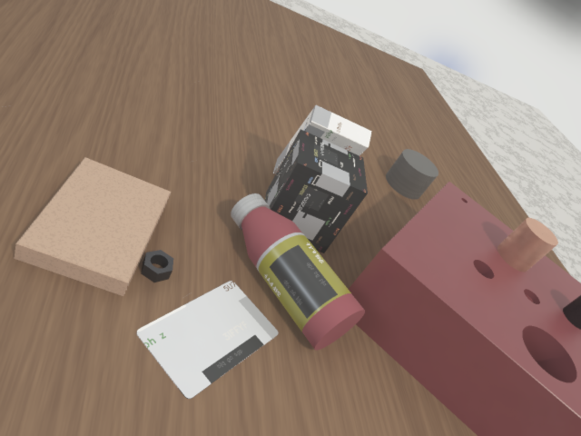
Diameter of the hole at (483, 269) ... 2.0 cm
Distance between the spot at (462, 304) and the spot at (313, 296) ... 10.8 cm
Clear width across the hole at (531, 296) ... 1.6 cm
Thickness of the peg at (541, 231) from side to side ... 3.2 cm
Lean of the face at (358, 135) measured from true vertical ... 65 deg
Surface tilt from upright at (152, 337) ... 90 deg
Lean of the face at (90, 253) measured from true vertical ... 90 deg
